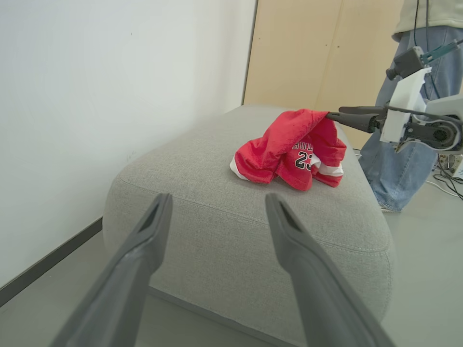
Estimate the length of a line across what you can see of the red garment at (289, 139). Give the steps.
Physical span ≈ 11.8 cm
Edges: (284, 181), (294, 110)
Apparent span = √((294 − 284)² + (181 − 110)²) = 72 px
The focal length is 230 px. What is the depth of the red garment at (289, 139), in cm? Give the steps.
Distance = focal length × physical span / apparent span = 230 × 11.8 / 72 = 37.7 cm
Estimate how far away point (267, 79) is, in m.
1.847
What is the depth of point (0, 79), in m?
0.444
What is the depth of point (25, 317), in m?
0.533
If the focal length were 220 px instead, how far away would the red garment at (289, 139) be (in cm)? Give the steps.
Distance = focal length × physical span / apparent span = 220 × 11.8 / 72 = 36.1 cm
